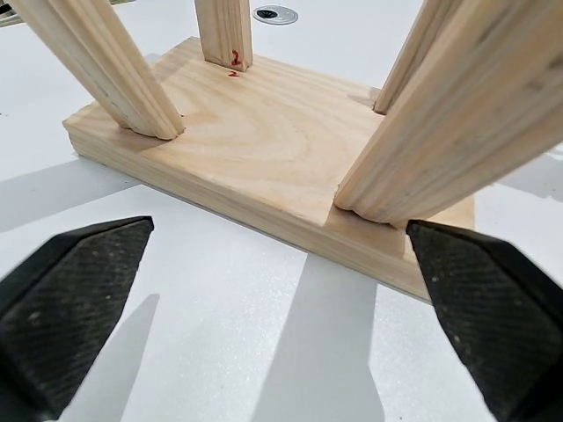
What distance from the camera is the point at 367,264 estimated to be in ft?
0.44

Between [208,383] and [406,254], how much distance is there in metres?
0.10

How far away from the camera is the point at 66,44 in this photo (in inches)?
4.22

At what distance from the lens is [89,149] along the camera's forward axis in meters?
0.16

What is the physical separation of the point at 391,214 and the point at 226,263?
0.272 feet

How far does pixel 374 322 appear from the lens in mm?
124

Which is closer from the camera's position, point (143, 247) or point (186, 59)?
point (143, 247)

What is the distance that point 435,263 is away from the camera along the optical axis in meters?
0.08

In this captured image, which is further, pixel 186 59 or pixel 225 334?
pixel 186 59

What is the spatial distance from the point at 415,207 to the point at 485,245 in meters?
0.05

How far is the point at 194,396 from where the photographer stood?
10.1 centimetres

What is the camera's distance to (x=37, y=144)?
16.8cm

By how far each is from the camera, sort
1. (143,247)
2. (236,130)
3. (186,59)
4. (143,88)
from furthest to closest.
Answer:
(186,59) → (236,130) → (143,88) → (143,247)

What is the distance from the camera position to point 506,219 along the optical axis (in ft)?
0.55

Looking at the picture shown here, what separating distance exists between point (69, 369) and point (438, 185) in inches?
4.61

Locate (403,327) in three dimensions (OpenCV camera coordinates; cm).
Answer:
(5.7, 5.1, 12.4)

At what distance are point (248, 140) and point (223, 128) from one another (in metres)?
0.02

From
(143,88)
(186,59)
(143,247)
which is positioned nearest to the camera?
(143,247)

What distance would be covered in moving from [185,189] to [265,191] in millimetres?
48

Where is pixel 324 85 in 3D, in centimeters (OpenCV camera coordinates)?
(3.5, -10.4, 21.0)

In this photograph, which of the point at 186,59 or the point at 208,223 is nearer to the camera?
the point at 208,223

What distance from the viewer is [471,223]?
0.12m

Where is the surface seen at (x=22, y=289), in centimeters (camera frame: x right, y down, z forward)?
(-4.9, 1.4, 5.1)
